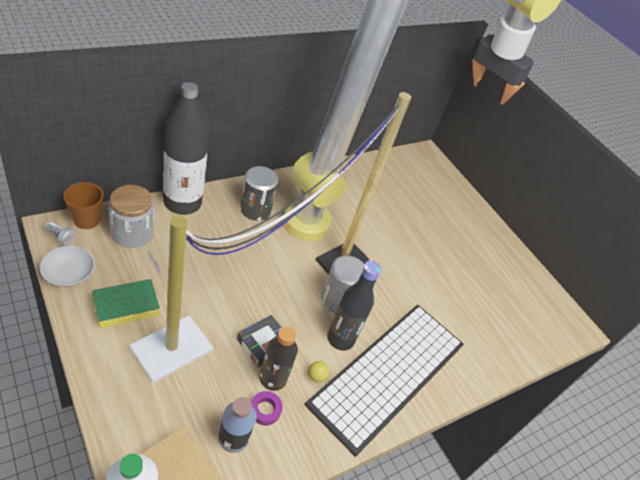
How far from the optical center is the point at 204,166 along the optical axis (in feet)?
4.084

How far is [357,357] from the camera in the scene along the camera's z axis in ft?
3.750

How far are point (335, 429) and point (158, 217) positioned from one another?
1.982ft

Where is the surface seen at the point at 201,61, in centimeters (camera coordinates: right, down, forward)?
(-23.2, -34.9, 113.6)

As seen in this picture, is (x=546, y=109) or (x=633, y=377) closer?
(x=546, y=109)

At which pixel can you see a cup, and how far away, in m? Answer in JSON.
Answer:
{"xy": [84, 198], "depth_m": 1.230}

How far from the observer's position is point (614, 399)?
234.3 centimetres

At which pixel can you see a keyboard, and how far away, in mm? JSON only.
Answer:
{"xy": [383, 379], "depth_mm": 1119}

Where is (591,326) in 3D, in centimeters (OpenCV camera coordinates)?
(63.4, 20.2, 135.4)

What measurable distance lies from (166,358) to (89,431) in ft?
0.566

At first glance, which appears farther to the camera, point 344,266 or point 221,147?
point 221,147

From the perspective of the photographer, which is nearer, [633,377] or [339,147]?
[339,147]

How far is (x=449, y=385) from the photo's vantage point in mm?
1163

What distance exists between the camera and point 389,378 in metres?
1.124

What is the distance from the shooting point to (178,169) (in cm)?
121.0

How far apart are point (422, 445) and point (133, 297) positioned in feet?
4.320

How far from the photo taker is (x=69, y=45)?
312.6 cm

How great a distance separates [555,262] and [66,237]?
111.7 centimetres

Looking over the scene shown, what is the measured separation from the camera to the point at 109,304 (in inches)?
42.69
